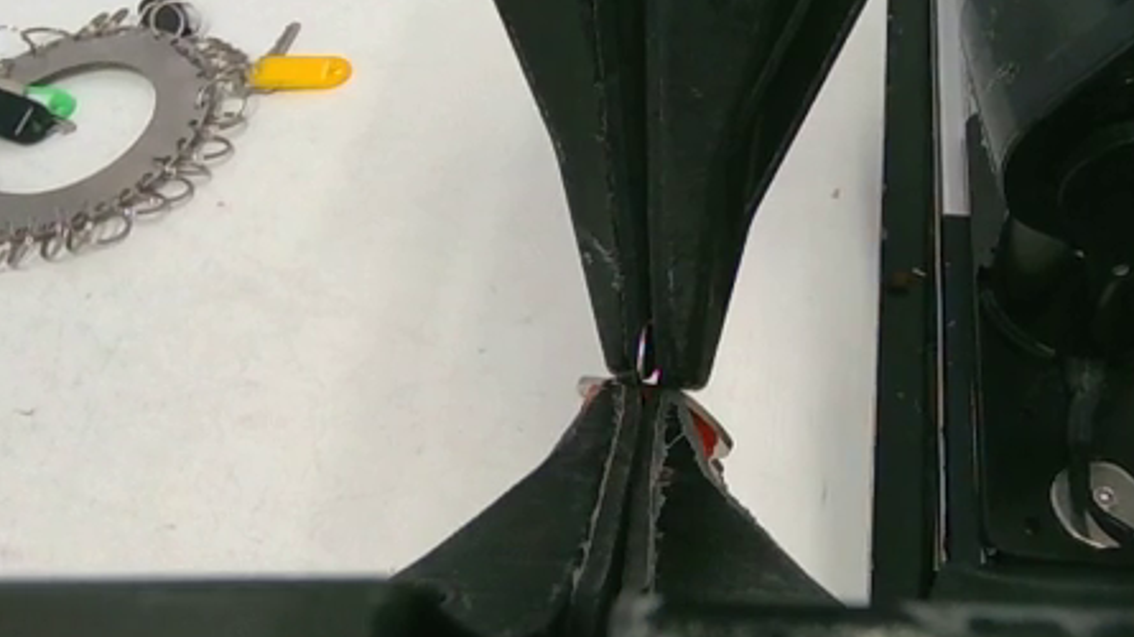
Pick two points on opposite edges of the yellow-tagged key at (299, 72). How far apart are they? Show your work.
Real size: about 4.7 cm
Endpoints: (253, 72), (350, 72)
Size in pixels = 350 - 253 = 97 px
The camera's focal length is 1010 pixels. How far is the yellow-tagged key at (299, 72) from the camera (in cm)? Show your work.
Distance = focal length * real size / size in pixels = 1010 * 4.7 / 97 = 48.9 cm
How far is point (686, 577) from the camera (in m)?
0.079
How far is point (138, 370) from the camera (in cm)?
38.0
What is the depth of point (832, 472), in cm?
33.2
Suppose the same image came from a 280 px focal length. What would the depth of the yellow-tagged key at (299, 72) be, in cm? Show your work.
Distance = focal length * real size / size in pixels = 280 * 4.7 / 97 = 13.6 cm
